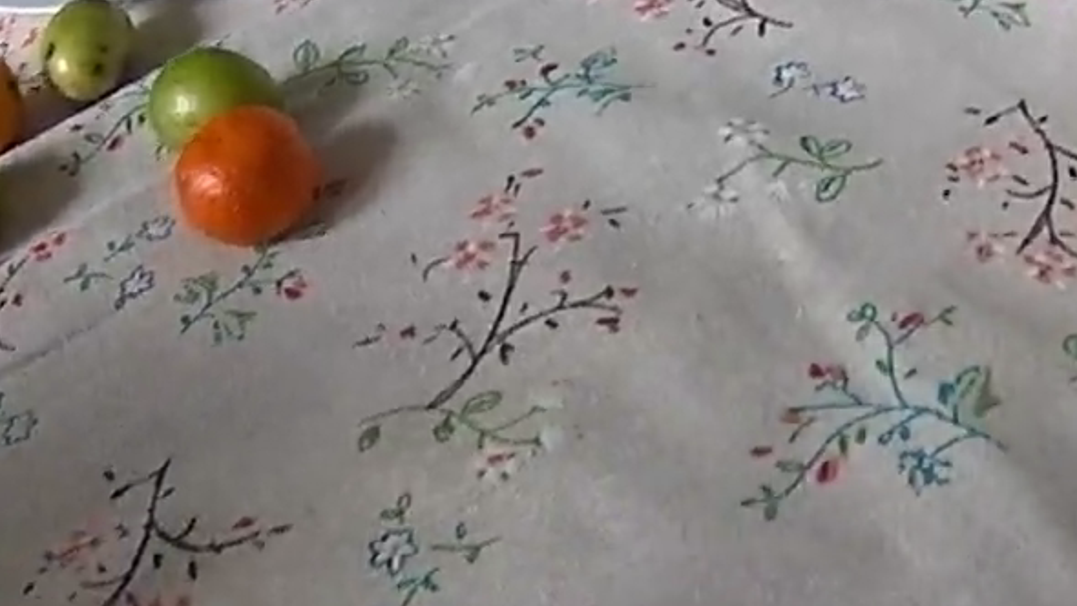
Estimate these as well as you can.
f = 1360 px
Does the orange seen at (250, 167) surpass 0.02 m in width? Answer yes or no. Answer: Yes
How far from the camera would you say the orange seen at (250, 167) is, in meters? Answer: 0.298 m
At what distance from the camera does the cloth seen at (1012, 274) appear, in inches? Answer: 9.6 in
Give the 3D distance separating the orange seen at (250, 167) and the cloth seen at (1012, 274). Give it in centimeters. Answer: 16.4 cm
